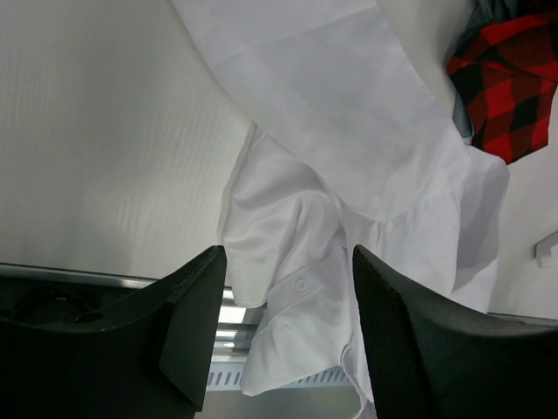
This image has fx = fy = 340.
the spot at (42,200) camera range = 26.8 cm
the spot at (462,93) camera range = 36.8 cm
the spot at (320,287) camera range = 34.5 cm
